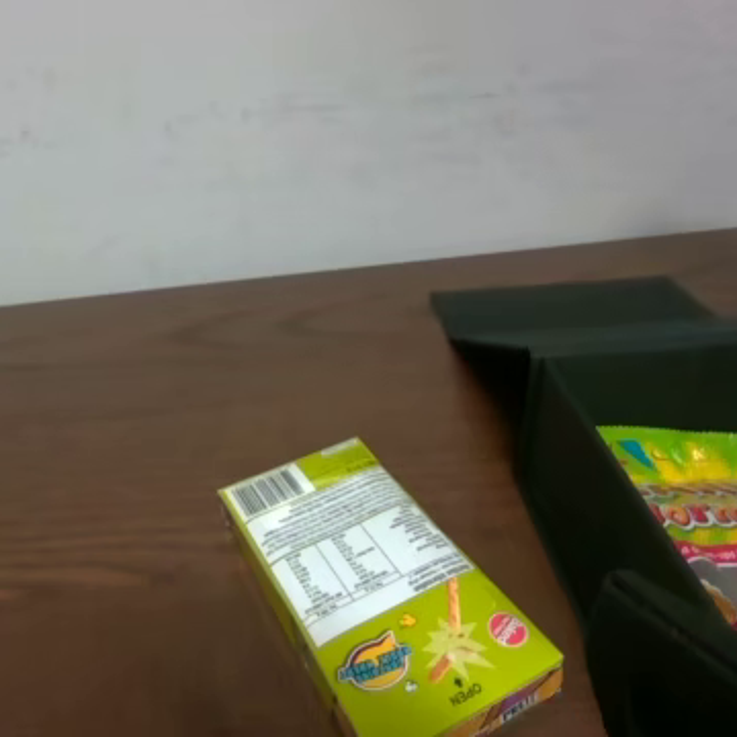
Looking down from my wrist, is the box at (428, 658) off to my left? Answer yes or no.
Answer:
no
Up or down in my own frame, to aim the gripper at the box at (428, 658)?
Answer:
Move the gripper down.
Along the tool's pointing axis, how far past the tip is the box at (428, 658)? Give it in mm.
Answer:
Still 100 millimetres.
